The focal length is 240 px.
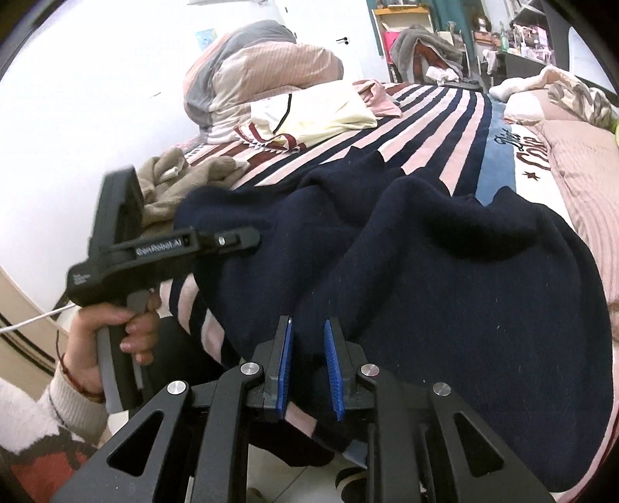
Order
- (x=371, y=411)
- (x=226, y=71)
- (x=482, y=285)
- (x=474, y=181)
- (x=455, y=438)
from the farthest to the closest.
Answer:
(x=226, y=71) → (x=474, y=181) → (x=482, y=285) → (x=371, y=411) → (x=455, y=438)

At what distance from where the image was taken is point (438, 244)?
16.6 cm

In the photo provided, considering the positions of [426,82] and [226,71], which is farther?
[426,82]

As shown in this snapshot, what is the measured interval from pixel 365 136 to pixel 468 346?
49.6 centimetres

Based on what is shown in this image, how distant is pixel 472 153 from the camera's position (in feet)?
1.089

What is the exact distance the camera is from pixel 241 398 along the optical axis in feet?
0.206

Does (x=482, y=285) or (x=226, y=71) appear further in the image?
(x=226, y=71)

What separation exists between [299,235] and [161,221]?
10.13 inches

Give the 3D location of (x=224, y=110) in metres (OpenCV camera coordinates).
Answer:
(-0.281, -0.540, 0.676)

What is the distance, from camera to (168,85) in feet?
5.050

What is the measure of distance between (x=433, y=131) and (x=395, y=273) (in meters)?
0.480

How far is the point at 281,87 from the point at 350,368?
0.832 meters

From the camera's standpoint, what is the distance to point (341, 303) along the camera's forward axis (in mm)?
144

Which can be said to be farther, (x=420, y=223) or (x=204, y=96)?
(x=204, y=96)

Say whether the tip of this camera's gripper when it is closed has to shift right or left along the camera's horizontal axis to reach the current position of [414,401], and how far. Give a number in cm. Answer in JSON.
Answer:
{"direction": "right", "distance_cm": 3.5}

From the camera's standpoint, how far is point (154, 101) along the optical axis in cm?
151.5

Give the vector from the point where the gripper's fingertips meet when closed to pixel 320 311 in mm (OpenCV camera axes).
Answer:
(10, -7, 19)

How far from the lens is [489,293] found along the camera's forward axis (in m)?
0.139

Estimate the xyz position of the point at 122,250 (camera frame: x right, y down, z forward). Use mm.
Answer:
(-118, -9, 122)

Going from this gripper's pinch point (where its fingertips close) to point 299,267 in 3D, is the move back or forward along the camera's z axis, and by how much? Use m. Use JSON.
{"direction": "forward", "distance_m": 0.038}

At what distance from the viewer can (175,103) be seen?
1.691 metres

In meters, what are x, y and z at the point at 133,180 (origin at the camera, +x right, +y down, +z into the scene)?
(-0.148, -0.072, 0.158)

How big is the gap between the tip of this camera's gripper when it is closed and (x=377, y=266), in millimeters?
63

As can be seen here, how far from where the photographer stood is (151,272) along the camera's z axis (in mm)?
138

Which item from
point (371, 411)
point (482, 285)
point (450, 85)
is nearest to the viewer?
point (371, 411)

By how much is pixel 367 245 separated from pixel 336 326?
2.66 inches

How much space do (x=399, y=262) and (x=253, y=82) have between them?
0.770m
